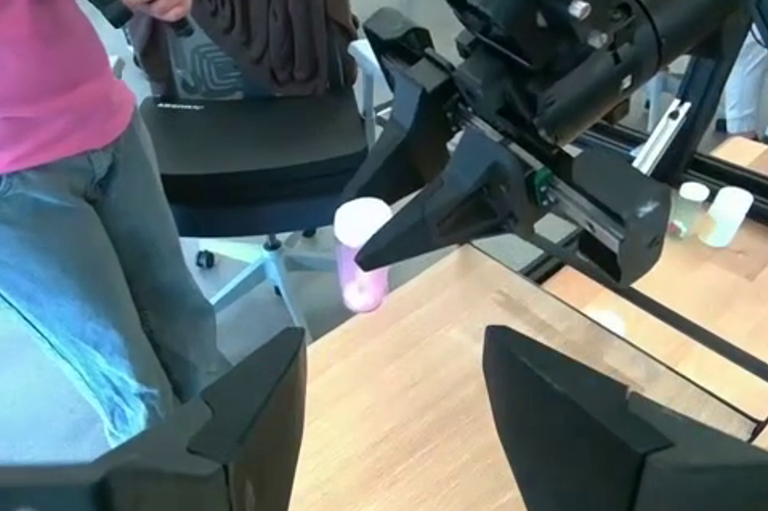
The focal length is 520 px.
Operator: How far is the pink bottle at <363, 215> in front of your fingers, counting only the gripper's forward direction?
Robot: 0.134 meters.
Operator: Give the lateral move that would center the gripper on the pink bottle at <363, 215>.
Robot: Left: 0.007 meters.
